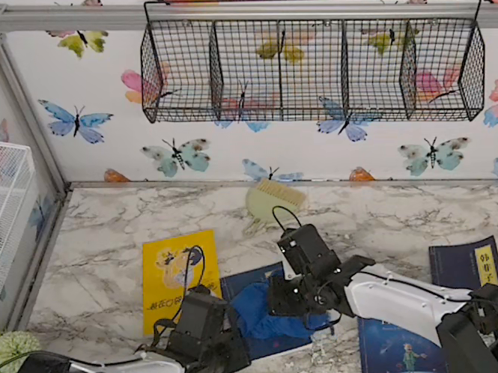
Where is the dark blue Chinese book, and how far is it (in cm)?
(229, 287), 105.0 cm
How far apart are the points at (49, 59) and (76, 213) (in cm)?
31.7
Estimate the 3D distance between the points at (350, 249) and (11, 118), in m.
0.70
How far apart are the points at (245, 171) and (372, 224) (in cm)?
30.8
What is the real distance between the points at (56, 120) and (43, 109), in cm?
3.2
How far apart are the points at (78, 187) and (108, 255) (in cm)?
23.7
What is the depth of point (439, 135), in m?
1.20
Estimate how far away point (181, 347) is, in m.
0.76
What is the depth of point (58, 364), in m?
0.52
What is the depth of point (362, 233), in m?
1.15
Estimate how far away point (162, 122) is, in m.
0.96
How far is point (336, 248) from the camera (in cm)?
112.9
